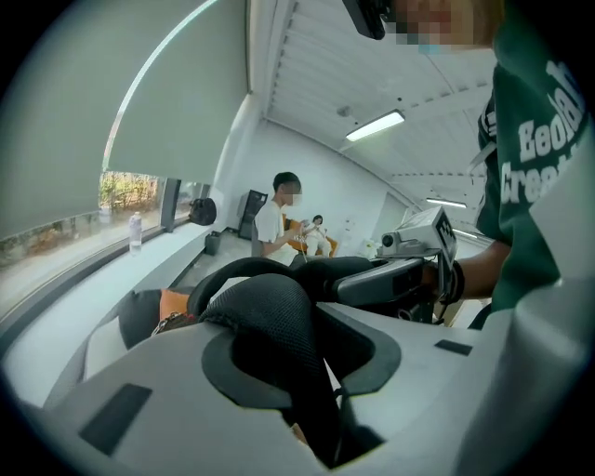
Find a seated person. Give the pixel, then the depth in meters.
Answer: (x=278, y=222), 1.05 m
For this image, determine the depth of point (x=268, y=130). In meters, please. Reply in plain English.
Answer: I'd estimate 3.09 m.
